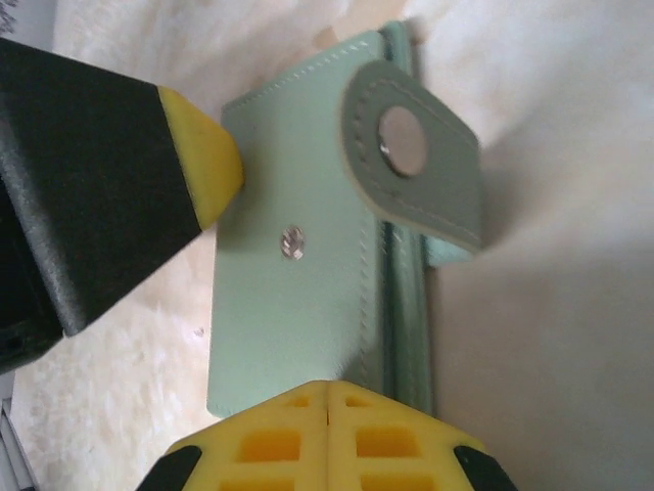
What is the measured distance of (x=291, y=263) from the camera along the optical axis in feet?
0.352

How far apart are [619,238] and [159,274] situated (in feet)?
0.626

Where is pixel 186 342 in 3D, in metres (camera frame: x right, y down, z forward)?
(-0.062, 0.040, 0.176)

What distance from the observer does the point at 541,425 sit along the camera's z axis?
7.4 centimetres

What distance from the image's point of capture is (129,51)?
10.69 inches

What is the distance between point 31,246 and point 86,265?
1.1 centimetres

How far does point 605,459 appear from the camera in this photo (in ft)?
0.219

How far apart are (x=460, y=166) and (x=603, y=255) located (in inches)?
1.17

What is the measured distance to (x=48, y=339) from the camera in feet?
0.278

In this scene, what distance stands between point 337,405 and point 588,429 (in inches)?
1.73

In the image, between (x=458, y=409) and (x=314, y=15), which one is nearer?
(x=458, y=409)

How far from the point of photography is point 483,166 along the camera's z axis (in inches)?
3.41

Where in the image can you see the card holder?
[291,317]

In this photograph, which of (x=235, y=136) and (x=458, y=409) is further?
(x=235, y=136)

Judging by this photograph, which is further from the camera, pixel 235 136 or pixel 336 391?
pixel 235 136

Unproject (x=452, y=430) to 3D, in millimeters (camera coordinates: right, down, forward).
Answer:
(21, 31, 68)

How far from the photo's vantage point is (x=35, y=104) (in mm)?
77

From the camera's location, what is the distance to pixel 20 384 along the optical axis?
0.449 m
